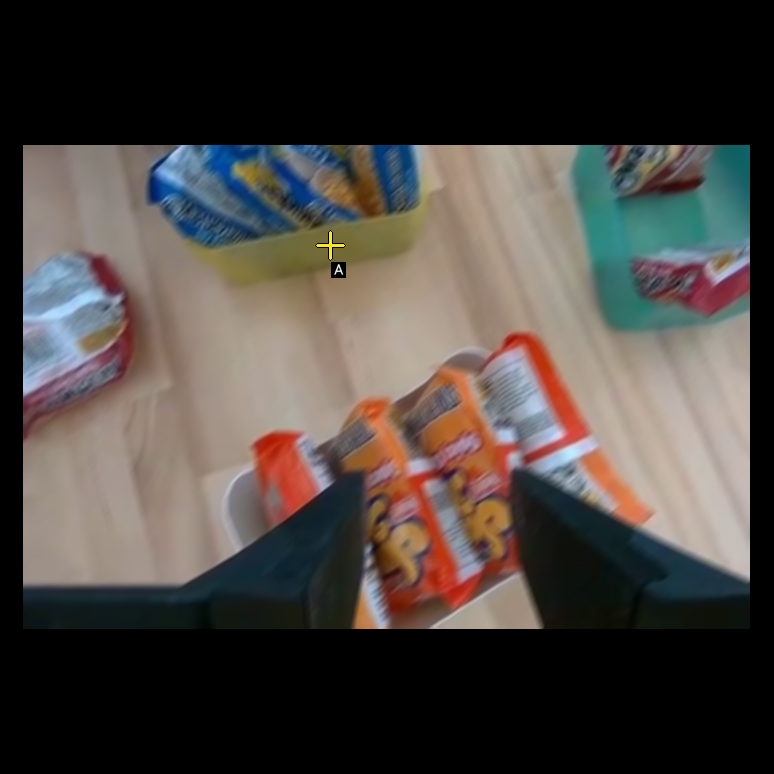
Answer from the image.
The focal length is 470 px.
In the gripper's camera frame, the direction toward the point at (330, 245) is up.
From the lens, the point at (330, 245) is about 36.6 cm away.
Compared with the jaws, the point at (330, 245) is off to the left.
